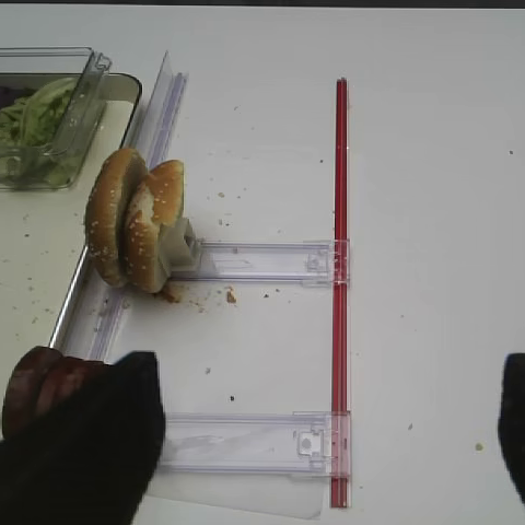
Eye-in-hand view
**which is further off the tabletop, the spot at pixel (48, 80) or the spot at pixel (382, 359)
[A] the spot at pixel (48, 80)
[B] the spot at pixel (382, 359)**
[A] the spot at pixel (48, 80)

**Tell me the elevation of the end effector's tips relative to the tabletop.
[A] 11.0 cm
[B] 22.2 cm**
[B] 22.2 cm

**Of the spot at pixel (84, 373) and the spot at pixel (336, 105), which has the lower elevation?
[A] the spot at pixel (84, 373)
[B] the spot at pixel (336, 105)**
[B] the spot at pixel (336, 105)

